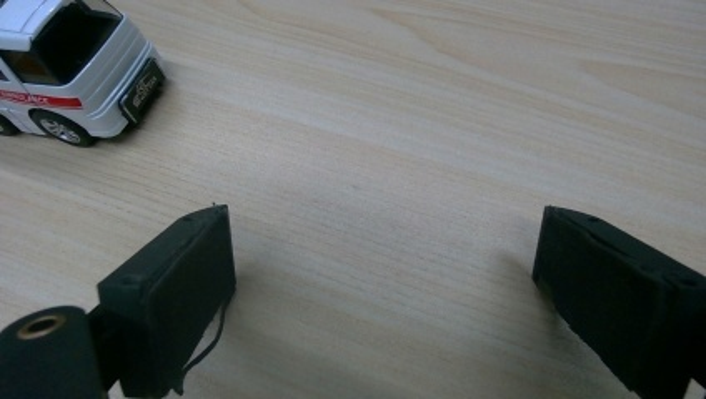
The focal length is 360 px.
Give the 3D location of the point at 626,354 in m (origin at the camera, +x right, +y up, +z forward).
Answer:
(0.050, -0.028, 0.065)

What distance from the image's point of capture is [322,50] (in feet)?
0.480

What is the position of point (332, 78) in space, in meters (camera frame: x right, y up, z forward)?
(-0.007, 0.047, 0.139)

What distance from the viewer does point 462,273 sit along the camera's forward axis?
0.103 metres

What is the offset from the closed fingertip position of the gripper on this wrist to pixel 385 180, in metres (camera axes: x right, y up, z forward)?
(0.002, 0.015, 0.005)

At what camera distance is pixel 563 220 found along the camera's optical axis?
8.0 centimetres

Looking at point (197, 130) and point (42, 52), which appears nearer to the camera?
point (42, 52)

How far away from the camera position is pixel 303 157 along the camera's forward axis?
122mm

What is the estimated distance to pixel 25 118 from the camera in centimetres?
11.5

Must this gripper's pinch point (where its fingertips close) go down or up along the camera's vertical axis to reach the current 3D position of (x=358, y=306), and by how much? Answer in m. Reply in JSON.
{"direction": "down", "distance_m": 0.021}

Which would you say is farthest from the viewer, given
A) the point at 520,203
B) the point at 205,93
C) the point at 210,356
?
the point at 205,93

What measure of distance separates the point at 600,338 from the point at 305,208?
80 mm

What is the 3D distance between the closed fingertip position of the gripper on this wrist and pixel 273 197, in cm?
3.5

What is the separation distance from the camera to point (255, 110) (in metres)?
0.131

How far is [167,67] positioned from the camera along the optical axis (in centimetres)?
14.1

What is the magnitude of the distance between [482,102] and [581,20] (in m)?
0.071

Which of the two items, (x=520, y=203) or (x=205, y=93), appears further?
(x=205, y=93)

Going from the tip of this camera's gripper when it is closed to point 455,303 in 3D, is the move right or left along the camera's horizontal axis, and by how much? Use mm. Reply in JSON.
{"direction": "right", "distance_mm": 20}

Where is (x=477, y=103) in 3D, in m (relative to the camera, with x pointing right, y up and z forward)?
(0.047, 0.036, 0.133)

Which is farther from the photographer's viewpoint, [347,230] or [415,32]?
[415,32]

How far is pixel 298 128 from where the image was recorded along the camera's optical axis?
0.127 metres

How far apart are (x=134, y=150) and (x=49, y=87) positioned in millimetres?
28

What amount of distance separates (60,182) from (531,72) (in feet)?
0.568

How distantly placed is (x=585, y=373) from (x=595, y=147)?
2.97 inches

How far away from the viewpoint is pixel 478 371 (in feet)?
0.298

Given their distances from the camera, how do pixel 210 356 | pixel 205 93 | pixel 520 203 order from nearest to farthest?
pixel 210 356, pixel 520 203, pixel 205 93

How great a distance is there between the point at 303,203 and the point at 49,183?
0.083 metres
